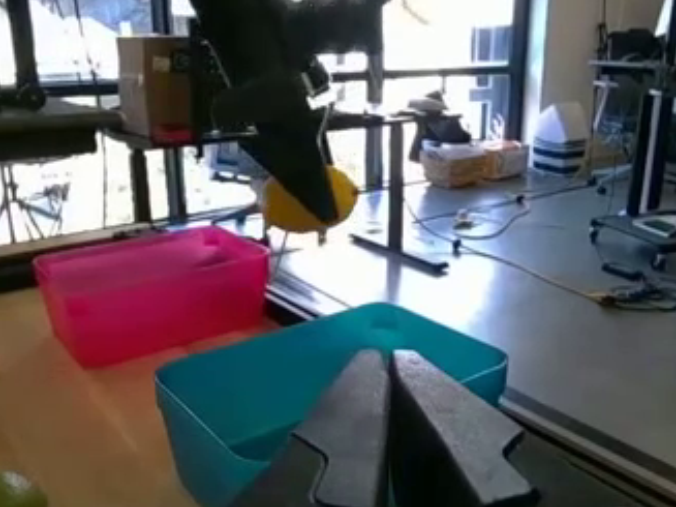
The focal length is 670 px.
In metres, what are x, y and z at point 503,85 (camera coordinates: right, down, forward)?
(1.259, -1.275, 5.130)

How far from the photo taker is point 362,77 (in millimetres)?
4656

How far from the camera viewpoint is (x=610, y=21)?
16.097 feet

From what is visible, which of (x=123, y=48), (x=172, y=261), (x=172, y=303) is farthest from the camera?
(x=123, y=48)

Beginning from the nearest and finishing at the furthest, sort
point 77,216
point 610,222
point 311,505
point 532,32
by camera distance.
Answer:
1. point 311,505
2. point 77,216
3. point 610,222
4. point 532,32

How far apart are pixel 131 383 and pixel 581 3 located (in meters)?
5.080

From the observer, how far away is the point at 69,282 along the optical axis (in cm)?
61.6

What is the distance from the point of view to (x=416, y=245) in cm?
392.3

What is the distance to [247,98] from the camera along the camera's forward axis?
1.198ft

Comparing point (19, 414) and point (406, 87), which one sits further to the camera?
point (406, 87)

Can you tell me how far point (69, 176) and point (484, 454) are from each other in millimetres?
3080

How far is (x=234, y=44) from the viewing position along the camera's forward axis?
0.417 meters

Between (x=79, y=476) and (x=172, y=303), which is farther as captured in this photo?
(x=172, y=303)

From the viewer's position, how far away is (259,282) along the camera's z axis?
0.609m

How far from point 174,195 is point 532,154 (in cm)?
301.8

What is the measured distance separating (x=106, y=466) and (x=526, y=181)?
17.319 feet

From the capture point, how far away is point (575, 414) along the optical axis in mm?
2148

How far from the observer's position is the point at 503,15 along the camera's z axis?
16.160 feet

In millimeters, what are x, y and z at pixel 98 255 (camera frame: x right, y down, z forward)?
(-227, 2, 633)

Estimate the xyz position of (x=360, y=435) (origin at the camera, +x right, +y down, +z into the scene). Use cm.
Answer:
(0.2, 2.0, 7.3)

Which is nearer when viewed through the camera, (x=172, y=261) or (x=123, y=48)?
(x=172, y=261)

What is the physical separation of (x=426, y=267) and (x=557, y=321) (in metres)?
0.858

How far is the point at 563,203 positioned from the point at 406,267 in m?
1.756
